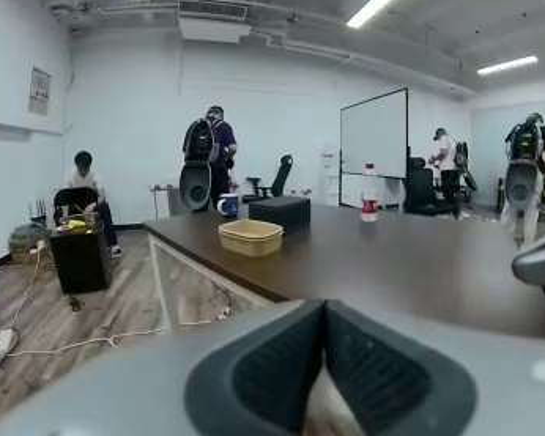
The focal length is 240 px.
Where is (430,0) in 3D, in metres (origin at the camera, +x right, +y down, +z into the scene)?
(2.555, -3.655, 2.429)

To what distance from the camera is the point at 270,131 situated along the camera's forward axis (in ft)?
12.615

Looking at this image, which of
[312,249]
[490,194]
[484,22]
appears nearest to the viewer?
[312,249]

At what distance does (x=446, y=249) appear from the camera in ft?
1.857

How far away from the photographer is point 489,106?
13.261 feet

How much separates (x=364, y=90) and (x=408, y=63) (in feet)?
4.129

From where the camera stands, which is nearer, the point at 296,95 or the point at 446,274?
the point at 446,274

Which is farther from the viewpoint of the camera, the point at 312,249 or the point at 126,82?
the point at 126,82

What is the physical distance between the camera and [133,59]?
10.130 feet

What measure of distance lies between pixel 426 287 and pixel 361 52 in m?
4.727

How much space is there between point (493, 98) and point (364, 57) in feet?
13.173

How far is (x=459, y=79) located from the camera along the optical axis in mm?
4211

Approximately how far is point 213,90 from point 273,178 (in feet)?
5.787

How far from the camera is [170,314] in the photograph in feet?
3.384

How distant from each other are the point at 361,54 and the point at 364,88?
0.941m

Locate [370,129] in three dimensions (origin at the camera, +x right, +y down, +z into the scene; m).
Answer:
(1.168, -1.053, 2.550)

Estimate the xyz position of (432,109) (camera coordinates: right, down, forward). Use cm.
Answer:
(382.7, -258.7, 453.5)

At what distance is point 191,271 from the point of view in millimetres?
2281

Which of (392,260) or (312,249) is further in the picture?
(312,249)

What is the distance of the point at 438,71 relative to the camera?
4.043 metres

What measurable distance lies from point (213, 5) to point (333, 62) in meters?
2.449

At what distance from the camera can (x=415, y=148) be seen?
4592 millimetres

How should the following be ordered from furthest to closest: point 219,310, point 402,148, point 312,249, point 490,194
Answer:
point 490,194 → point 402,148 → point 219,310 → point 312,249
